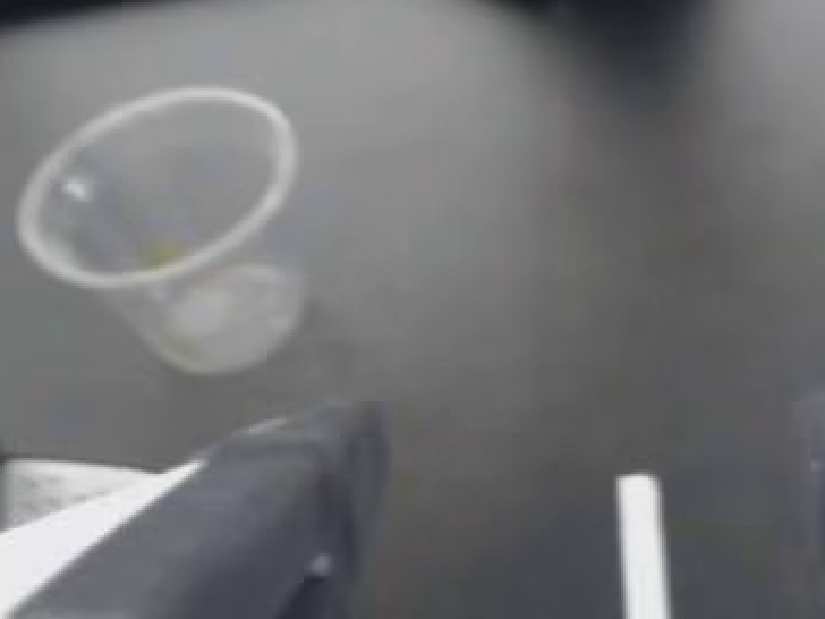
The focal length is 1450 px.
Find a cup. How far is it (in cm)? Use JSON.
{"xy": [152, 207], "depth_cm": 52.2}
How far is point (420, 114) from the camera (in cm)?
58.6
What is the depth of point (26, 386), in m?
0.525
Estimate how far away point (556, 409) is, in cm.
48.3
